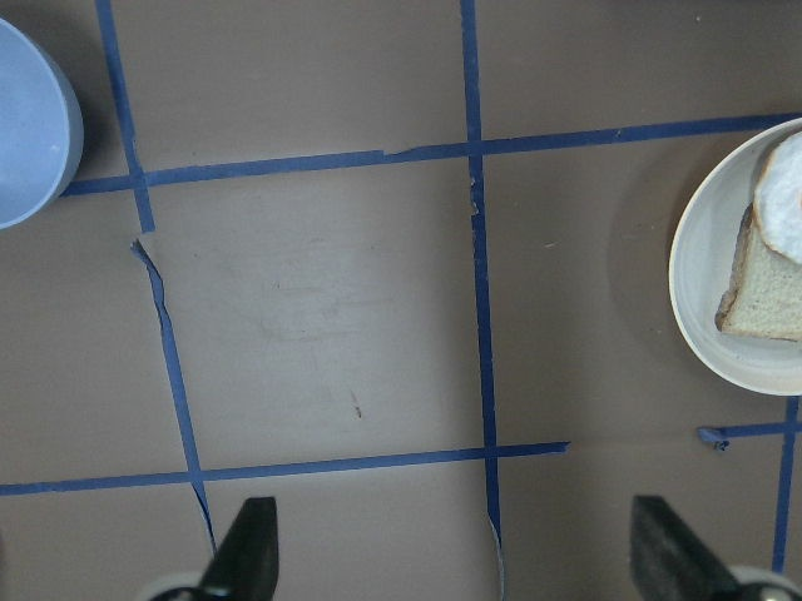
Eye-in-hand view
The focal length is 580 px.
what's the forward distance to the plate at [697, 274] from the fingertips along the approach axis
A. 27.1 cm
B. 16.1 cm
A

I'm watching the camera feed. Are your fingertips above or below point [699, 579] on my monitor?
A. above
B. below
A

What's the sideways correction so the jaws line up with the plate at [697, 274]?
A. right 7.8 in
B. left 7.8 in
A

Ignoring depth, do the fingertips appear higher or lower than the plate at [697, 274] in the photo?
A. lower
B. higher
A

